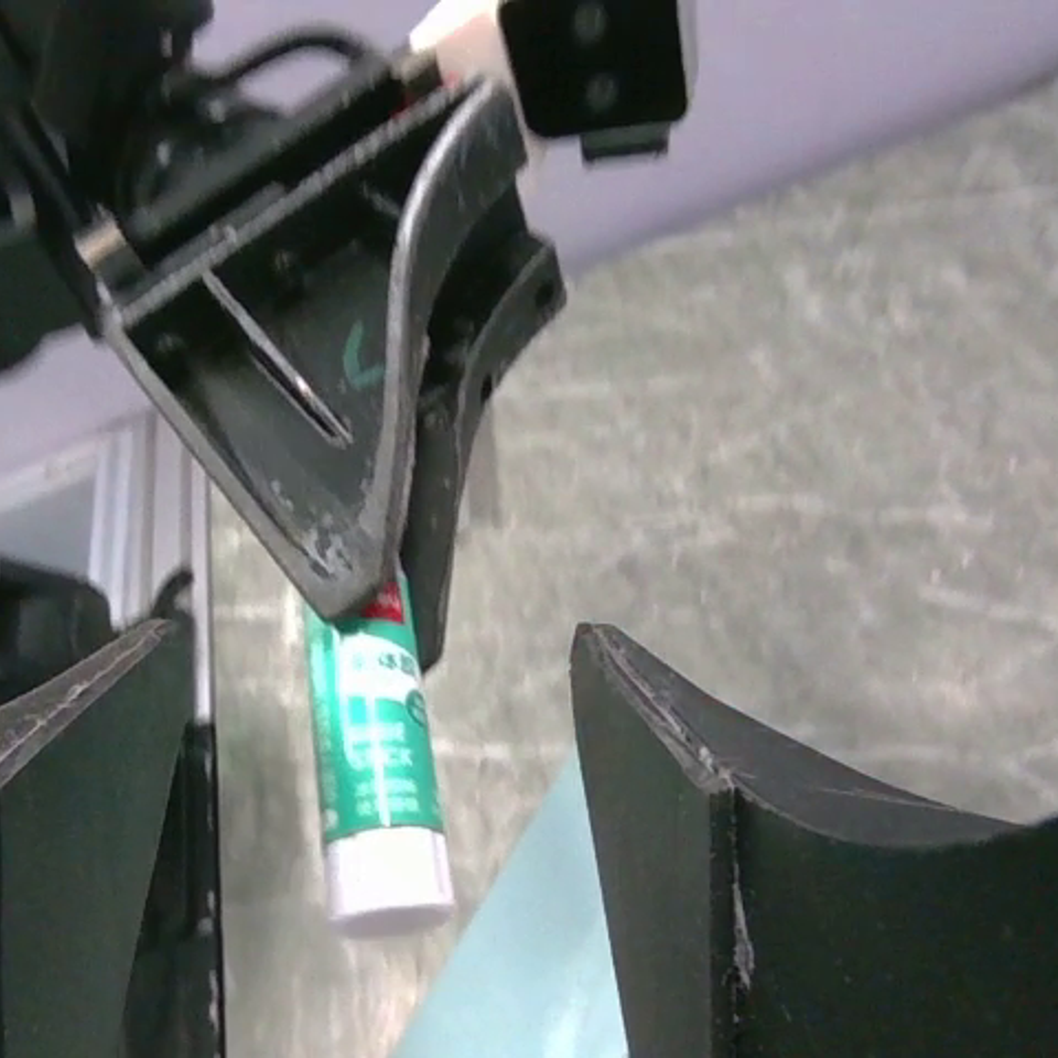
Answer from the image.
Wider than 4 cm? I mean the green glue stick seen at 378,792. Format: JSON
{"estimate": false}
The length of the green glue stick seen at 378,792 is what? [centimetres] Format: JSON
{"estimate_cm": 4.9}
